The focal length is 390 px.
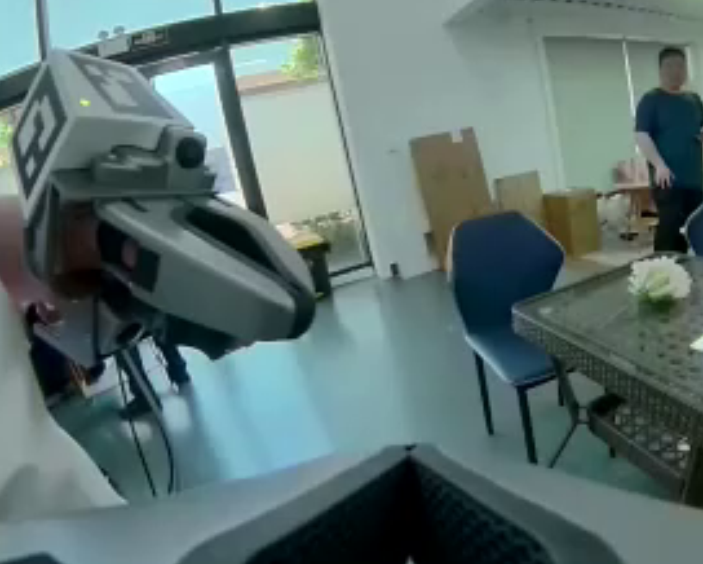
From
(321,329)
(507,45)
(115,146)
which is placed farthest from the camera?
(507,45)

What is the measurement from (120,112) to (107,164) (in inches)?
1.10

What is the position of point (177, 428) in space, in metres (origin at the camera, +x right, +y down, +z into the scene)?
(-1.076, 0.886, 2.285)

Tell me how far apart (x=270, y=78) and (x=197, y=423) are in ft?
10.296

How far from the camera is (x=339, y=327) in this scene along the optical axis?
316.0 cm

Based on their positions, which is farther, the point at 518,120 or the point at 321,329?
the point at 518,120

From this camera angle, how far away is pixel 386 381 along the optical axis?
2.234 m

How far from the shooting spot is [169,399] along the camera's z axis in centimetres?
262.4

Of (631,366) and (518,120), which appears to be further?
(518,120)

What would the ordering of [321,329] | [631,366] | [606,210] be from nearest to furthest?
[631,366]
[321,329]
[606,210]

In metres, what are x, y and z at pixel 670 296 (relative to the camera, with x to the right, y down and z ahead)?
(0.726, 0.042, 0.715)

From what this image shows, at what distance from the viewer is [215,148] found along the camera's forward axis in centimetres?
364.2

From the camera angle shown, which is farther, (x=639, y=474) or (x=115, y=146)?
(x=639, y=474)

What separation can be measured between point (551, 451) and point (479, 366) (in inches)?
17.20

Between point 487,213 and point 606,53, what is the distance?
2.935 metres

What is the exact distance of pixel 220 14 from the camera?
329.3 centimetres

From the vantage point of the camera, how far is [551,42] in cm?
377.5

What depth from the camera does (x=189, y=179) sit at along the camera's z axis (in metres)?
0.216

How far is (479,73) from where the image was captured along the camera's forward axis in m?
3.666

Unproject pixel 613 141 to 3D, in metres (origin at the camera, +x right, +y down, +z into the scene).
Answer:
(3.403, -1.858, 4.206)

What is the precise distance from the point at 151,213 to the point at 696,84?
23.502ft

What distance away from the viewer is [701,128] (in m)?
1.967

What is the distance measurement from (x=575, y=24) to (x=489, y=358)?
4773mm
